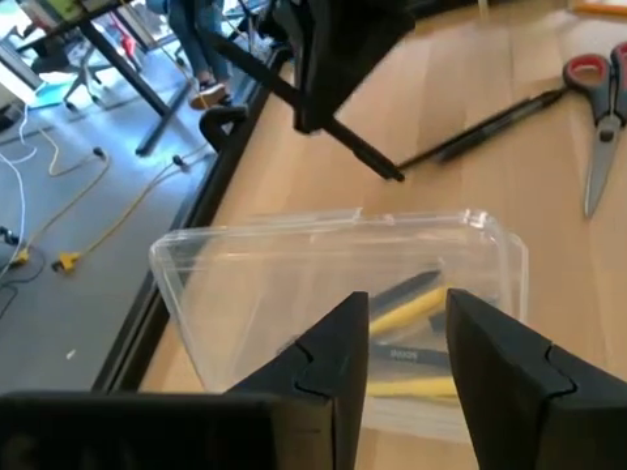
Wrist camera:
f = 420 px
<question>For this image, determine the depth of the surface at x=17, y=230.</question>
<answer>~2.80m.</answer>
<question>Depth check: which is nearer the camera, the surface at x=98, y=219 or the surface at x=52, y=92?</question>
<answer>The surface at x=98, y=219.</answer>
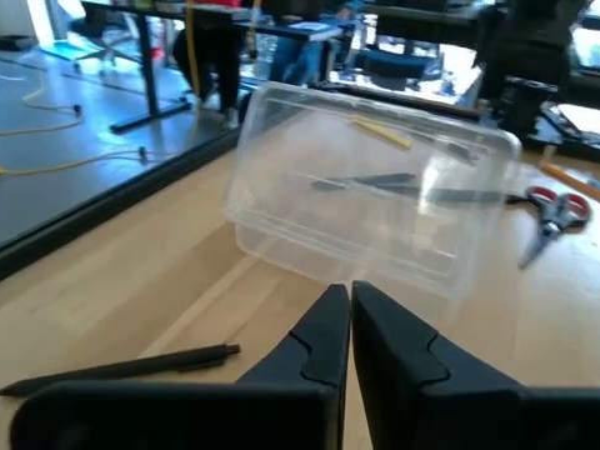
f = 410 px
<question>For this image, determine the depth of the surface at x=124, y=23.</question>
<answer>~3.32m.</answer>
<question>Depth check: which is nearer the camera, the surface at x=301, y=394 or the surface at x=188, y=68?</question>
<answer>The surface at x=301, y=394.</answer>
